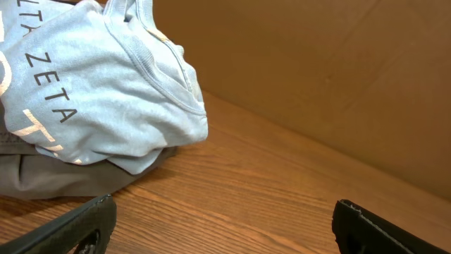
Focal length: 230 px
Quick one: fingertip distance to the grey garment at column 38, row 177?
~18.6 cm.

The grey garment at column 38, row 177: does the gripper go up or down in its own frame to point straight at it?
Down.

